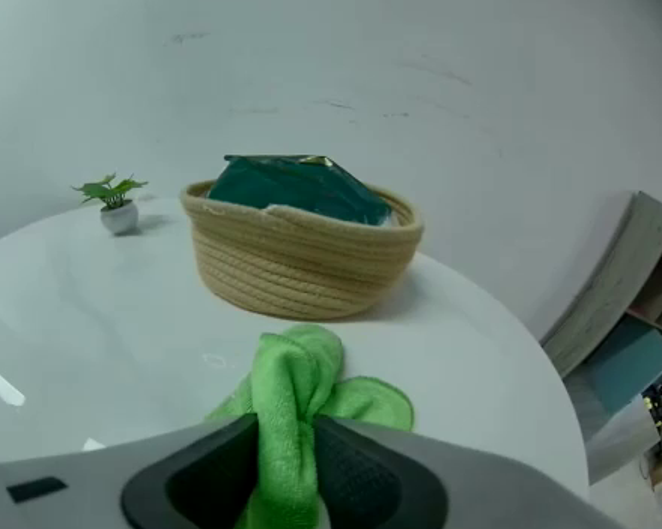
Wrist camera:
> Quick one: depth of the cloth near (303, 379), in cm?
10.9 centimeters
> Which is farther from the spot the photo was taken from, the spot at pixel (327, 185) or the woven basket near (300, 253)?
The spot at pixel (327, 185)
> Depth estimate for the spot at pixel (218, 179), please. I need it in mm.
198 millimeters
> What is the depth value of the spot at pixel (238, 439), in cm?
6.8 centimeters
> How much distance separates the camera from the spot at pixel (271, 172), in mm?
203 millimeters
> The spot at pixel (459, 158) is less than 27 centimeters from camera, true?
No
